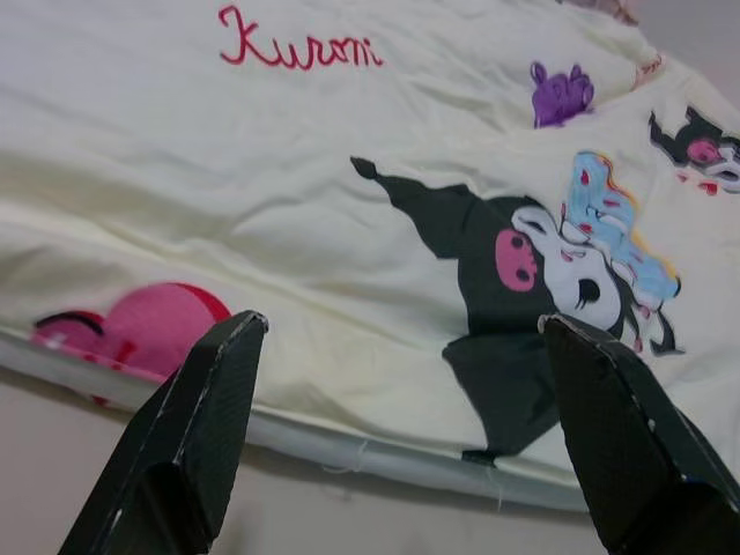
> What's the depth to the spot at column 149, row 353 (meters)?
Around 0.172 meters
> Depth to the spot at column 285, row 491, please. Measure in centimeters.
Around 19.9 centimeters
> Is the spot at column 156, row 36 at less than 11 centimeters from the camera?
No
